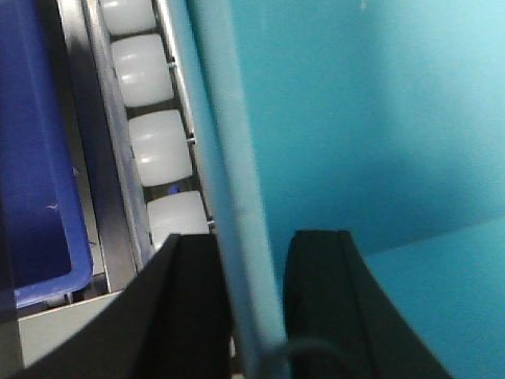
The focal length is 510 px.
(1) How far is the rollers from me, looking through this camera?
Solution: About 245 millimeters from the camera.
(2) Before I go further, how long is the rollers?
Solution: Approximately 34 millimeters.
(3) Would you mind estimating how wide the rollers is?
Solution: 24 millimeters or so.
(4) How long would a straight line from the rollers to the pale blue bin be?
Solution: I'd say 117 millimeters.
